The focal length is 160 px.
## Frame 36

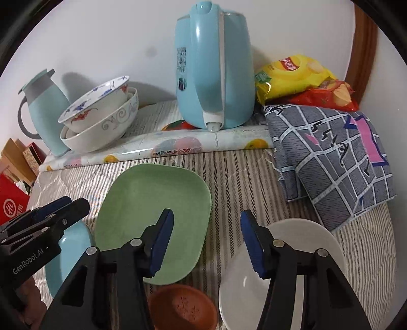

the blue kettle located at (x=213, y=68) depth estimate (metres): 0.131
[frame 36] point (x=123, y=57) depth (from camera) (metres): 0.250
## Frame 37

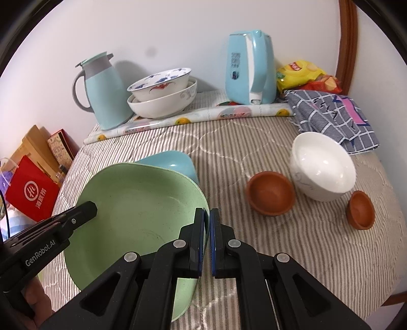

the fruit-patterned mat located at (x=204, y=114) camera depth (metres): 0.343
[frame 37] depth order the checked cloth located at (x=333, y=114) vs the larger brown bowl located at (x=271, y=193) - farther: checked cloth
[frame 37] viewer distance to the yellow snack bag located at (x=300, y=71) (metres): 0.328
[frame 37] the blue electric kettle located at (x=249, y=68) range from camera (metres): 0.293
